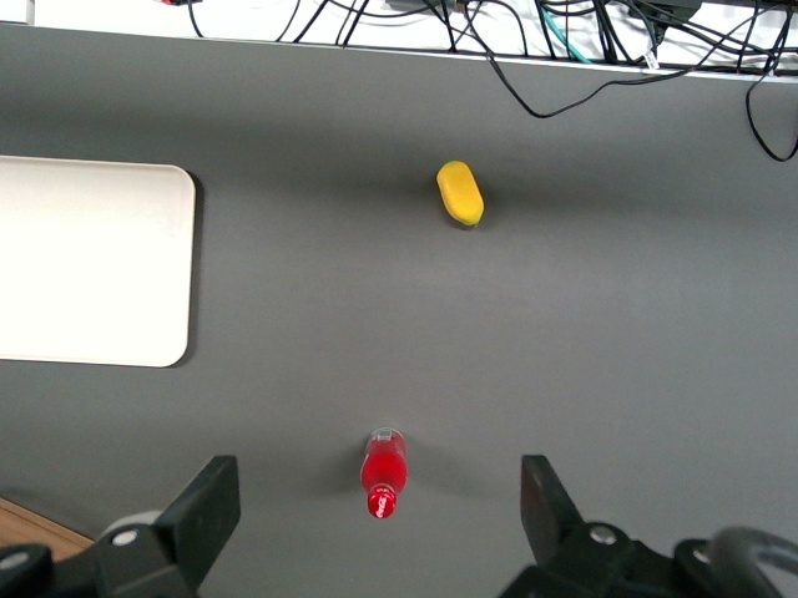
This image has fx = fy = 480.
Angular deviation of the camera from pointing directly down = 1 degree
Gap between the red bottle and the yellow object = 284 millimeters
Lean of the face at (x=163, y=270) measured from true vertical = 90 degrees
